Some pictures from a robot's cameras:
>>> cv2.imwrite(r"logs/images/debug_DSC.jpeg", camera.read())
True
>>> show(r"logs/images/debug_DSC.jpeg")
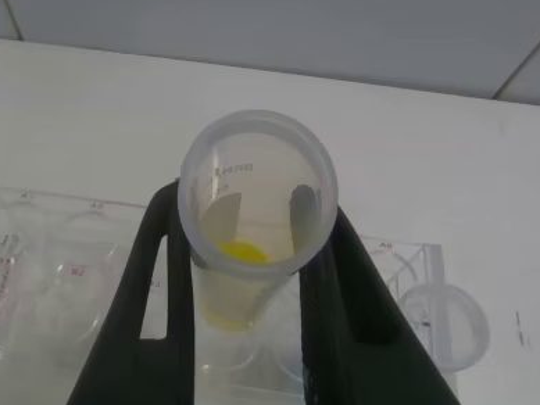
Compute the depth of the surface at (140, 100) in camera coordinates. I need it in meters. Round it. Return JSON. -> {"value_m": 0.34}
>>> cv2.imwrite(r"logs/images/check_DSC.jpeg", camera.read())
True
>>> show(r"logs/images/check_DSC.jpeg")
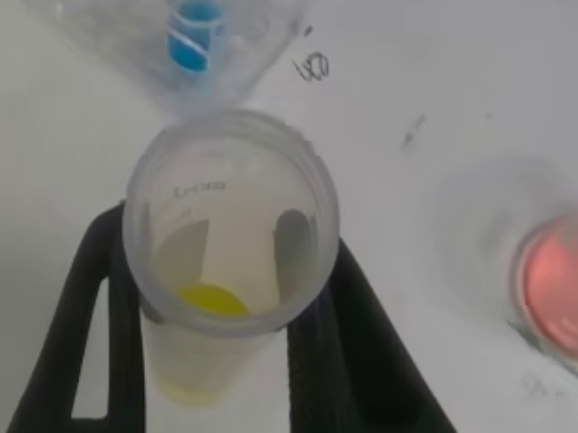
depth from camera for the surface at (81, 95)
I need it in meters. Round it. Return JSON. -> {"value_m": 0.32}
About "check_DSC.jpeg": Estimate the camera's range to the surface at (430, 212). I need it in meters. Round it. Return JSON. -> {"value_m": 0.34}
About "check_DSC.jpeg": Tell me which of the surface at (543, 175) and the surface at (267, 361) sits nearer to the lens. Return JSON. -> {"value": "surface at (267, 361)"}
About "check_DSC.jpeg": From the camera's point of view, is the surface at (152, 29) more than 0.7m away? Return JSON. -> {"value": false}
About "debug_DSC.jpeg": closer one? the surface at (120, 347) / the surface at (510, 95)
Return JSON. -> {"value": "surface at (120, 347)"}
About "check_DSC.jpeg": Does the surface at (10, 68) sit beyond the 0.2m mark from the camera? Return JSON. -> {"value": true}
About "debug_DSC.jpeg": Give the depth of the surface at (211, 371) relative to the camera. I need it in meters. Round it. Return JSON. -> {"value_m": 0.25}
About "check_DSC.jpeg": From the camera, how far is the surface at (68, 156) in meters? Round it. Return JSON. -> {"value_m": 0.31}
